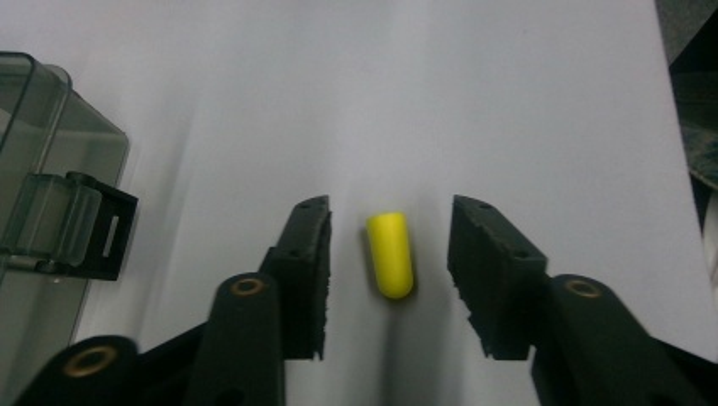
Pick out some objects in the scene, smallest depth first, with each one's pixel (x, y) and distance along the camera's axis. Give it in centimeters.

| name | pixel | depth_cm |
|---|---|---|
| clear plastic box | [48, 132] | 9.4 |
| yellow cylinder | [388, 234] | 10.9 |

